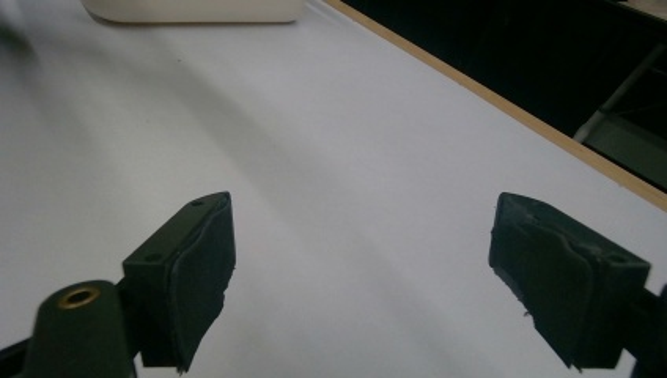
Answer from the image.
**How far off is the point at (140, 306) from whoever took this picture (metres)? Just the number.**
0.062

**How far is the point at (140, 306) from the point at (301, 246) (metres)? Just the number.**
0.132

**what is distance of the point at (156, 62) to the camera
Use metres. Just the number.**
0.296

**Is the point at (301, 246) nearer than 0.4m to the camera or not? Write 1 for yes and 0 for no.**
1

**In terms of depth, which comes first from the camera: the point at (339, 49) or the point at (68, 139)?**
point at (68, 139)

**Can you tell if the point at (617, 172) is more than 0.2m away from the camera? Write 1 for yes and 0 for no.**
1

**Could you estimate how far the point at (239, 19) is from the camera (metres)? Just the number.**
0.389

